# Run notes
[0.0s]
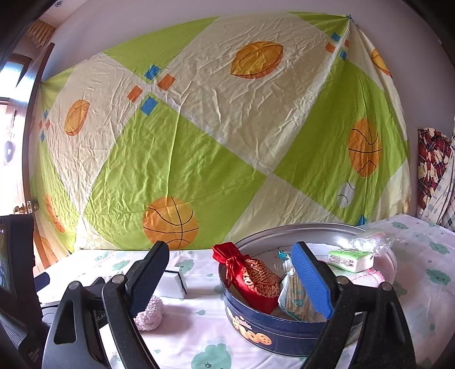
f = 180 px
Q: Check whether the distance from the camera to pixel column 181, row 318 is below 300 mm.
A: yes
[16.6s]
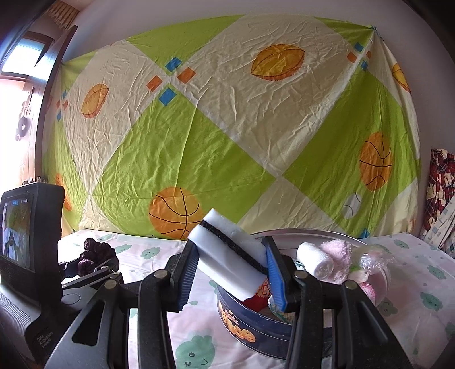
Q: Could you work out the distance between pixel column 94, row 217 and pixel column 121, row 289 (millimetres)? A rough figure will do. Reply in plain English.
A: My estimate is 587 mm.
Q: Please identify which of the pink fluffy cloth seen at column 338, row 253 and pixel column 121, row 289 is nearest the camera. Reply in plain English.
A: Closer: pixel column 121, row 289
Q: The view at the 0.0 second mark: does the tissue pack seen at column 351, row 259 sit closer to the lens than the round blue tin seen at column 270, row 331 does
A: no
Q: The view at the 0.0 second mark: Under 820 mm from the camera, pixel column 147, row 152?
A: yes
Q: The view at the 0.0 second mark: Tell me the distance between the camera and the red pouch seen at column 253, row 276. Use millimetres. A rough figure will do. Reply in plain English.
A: About 200 mm.
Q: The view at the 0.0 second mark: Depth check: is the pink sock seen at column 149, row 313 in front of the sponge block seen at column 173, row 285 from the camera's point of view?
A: yes
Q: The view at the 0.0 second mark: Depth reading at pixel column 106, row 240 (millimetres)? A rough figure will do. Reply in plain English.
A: Around 431 mm.
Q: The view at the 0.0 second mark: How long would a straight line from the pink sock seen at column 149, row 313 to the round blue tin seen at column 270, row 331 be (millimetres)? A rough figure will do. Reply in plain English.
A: Around 165 mm, point to point.
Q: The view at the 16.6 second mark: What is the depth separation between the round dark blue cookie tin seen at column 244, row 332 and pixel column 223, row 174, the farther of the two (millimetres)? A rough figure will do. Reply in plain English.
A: Around 243 mm deeper.
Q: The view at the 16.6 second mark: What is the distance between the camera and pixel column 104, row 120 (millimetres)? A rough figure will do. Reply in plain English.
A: Estimated at 388 mm.
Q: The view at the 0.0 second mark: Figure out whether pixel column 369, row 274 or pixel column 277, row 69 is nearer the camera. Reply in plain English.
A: Pixel column 369, row 274, by the look of it.
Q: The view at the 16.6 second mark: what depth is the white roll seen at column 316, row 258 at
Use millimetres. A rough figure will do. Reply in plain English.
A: Depth: 191 mm.
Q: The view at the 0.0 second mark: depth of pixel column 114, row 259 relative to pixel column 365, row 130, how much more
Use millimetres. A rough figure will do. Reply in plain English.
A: Roughly 57 mm.
